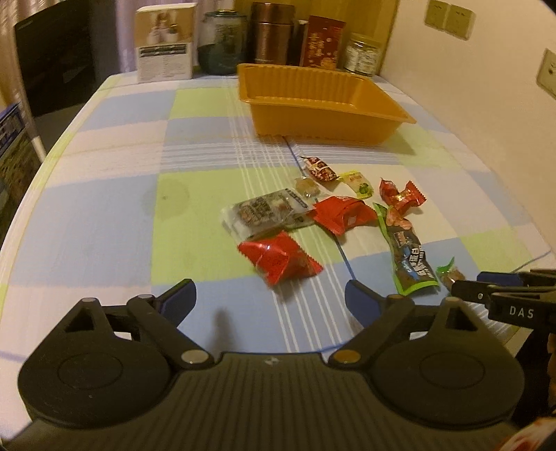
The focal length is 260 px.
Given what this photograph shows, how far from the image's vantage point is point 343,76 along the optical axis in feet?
1.508

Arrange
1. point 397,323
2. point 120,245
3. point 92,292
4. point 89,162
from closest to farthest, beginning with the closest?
1. point 397,323
2. point 92,292
3. point 120,245
4. point 89,162

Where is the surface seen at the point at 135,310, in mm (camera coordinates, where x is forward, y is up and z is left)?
(80, -33, 49)

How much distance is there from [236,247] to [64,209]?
210mm

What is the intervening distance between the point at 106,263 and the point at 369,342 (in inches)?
8.68

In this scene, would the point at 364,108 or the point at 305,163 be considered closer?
the point at 305,163

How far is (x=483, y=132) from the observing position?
0.421m

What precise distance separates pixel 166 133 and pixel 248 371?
36.7cm

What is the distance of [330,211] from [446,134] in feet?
1.574

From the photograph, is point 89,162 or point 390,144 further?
point 390,144

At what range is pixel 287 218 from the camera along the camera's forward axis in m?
0.240

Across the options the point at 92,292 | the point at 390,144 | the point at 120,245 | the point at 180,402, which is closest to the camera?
the point at 180,402

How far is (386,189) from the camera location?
28.7cm

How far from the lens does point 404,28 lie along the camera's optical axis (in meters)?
0.560

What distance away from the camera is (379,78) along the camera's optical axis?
0.709 metres

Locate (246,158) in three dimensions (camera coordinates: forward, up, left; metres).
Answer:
(0.327, 0.078, 0.032)

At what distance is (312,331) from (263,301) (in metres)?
0.045

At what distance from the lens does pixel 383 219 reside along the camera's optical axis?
10.00 inches

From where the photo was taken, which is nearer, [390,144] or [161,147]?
[161,147]

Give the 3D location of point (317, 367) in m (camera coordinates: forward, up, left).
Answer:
(0.056, -0.037, -0.011)

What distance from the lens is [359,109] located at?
18.66 inches

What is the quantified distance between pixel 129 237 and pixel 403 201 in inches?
11.58

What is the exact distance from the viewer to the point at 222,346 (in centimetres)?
16.9
